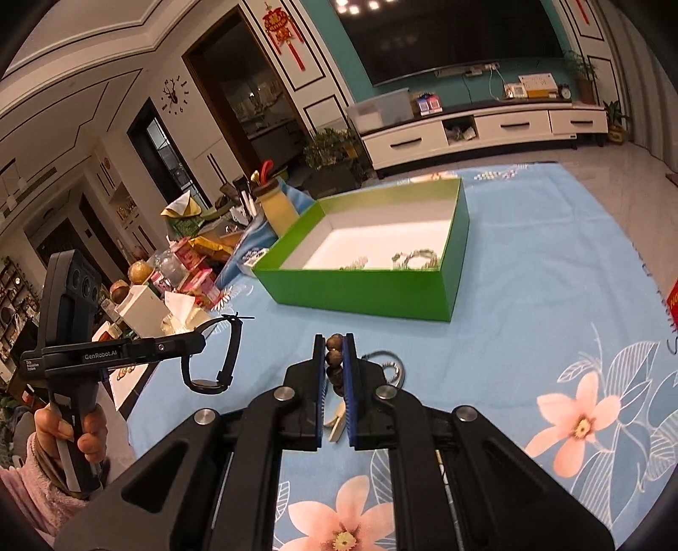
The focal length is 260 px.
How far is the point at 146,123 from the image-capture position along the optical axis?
2636 mm

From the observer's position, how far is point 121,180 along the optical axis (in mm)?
2651

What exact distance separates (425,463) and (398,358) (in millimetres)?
206

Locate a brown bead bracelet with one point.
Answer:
(333,359)

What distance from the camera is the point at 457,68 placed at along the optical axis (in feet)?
4.377

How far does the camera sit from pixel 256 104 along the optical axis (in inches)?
135.95

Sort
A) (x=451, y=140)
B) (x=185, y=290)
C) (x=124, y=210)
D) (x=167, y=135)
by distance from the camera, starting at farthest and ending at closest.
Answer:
(x=124, y=210) → (x=167, y=135) → (x=451, y=140) → (x=185, y=290)

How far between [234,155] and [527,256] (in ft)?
9.434

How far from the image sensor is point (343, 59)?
60.70 inches

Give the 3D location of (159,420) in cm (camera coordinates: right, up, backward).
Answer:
(-28.3, -23.3, -30.1)

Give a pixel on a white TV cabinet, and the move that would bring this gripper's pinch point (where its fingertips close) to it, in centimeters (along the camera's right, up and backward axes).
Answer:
(482, 126), offset (100.3, 105.1, -122.4)

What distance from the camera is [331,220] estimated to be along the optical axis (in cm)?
50.7

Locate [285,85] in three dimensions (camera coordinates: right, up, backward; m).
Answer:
(-0.430, 1.648, -1.800)

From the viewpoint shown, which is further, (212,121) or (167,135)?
(167,135)

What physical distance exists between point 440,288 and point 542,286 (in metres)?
0.133

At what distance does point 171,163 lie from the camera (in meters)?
3.289

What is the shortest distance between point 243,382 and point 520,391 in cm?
31.3

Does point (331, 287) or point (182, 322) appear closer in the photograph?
point (331, 287)

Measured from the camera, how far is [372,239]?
43.9 cm
